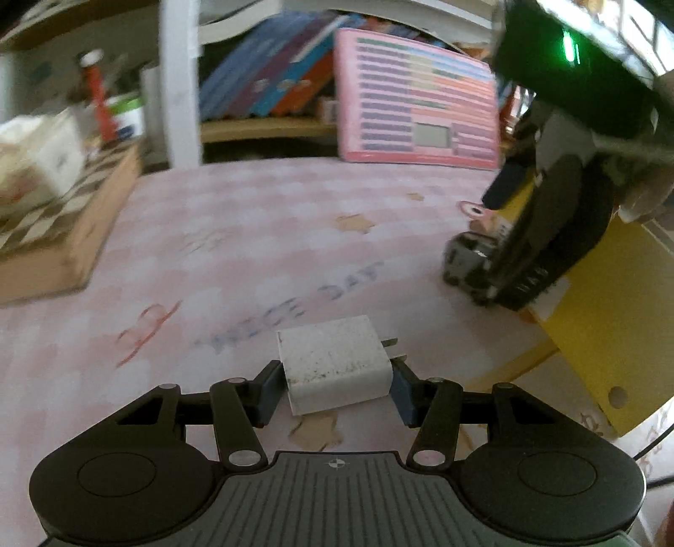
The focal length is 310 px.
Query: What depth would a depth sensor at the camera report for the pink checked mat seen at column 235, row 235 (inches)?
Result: 10.3 in
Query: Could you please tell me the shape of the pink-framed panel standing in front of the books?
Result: Rectangular, with rounded corners.
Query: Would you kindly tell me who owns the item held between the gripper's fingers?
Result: Sorry, the photo can't show that.
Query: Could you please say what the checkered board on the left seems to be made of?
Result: It looks like wood.
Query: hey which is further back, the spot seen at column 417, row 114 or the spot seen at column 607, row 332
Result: The spot seen at column 417, row 114
